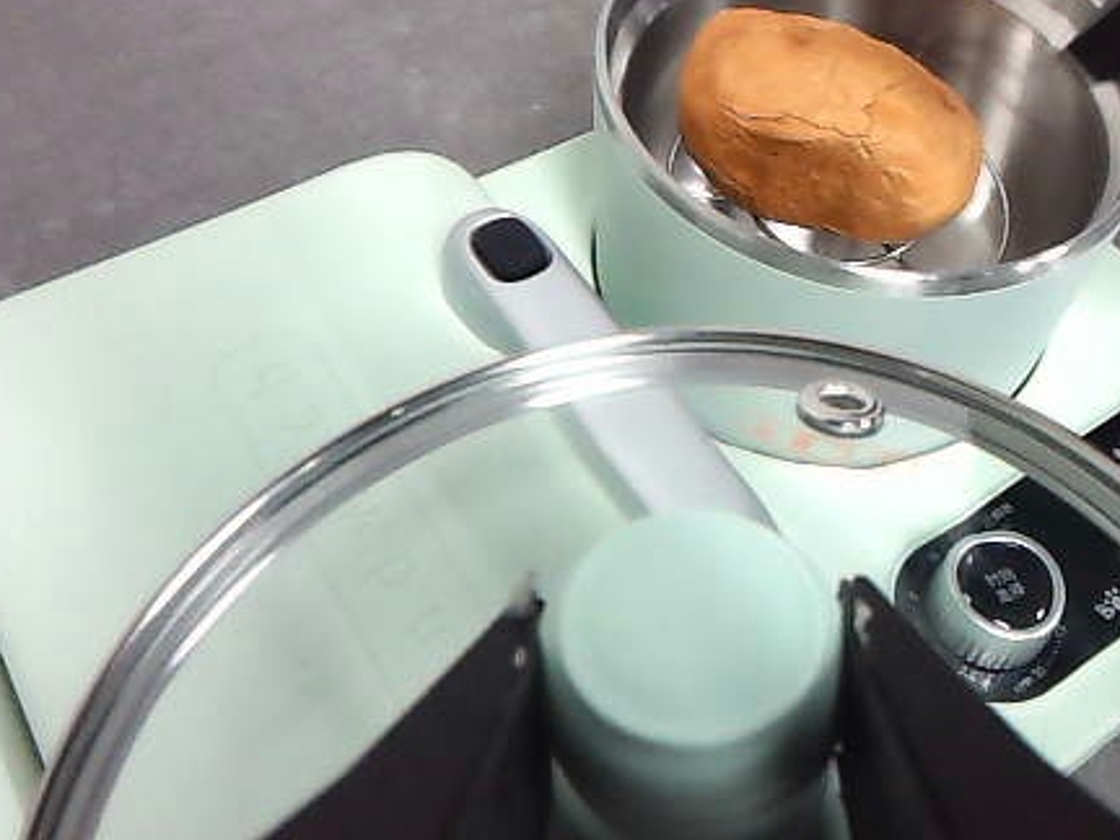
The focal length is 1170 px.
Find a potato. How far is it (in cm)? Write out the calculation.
Position in the image: (830, 120)
Endpoints: (677, 94), (985, 164)
Apparent size = sqrt((985 - 677)**2 + (164 - 94)**2) = 316 px
Physical size ~ 9.3 cm
Depth = focal length * physical size / apparent size = 1170 * 9.3 / 316 = 34.4 cm
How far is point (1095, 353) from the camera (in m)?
0.382
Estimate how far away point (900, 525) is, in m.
0.338
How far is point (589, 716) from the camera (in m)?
0.103
